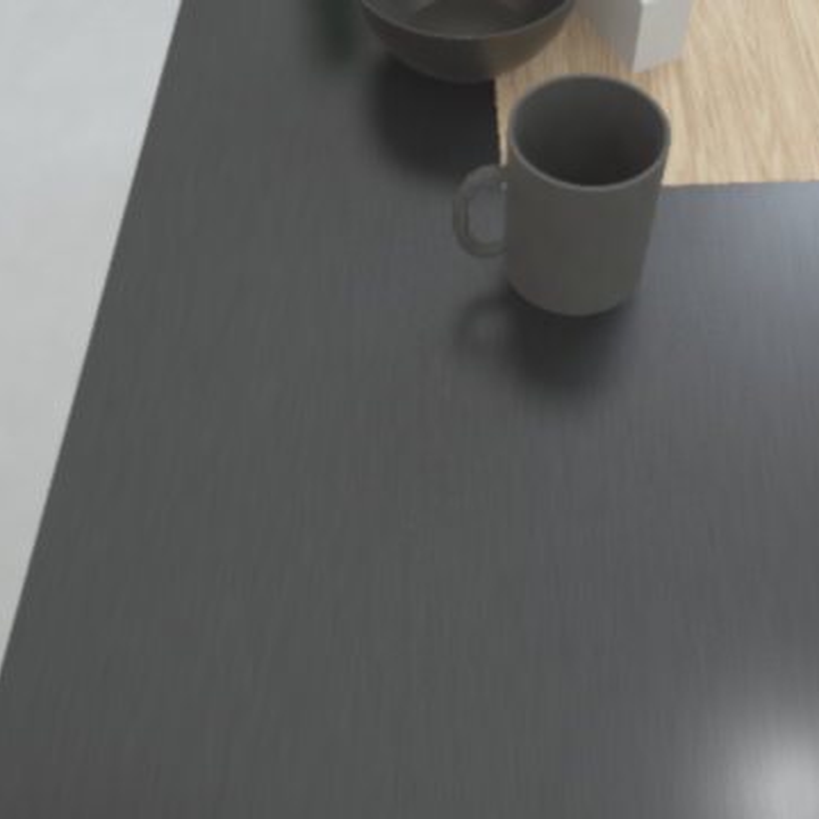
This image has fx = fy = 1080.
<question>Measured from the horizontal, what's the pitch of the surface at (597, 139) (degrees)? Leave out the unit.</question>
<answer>90</answer>
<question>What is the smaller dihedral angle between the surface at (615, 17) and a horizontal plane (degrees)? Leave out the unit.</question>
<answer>90</answer>
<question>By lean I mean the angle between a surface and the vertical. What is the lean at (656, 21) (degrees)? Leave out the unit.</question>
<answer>0</answer>
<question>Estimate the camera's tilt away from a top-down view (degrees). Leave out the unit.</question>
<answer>32</answer>
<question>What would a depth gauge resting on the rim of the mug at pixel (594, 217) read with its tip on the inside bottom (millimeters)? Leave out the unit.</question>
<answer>110</answer>
